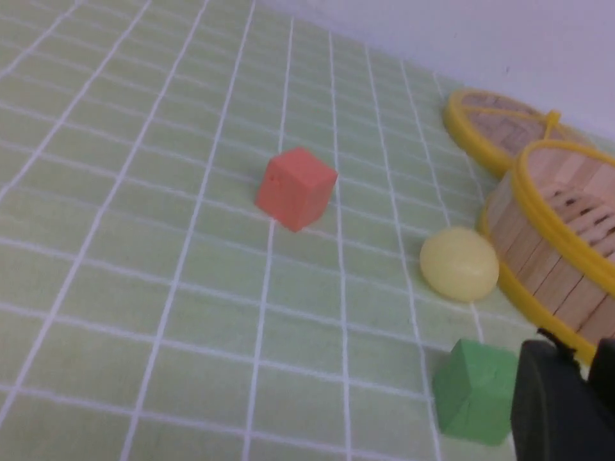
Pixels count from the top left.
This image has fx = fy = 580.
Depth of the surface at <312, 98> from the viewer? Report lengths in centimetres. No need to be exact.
56
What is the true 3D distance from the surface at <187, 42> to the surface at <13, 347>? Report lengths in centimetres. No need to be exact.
37
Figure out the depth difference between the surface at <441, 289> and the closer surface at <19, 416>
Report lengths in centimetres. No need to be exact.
15
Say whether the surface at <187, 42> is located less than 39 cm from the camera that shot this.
No.
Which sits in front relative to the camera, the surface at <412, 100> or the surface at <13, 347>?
surface at <13, 347>
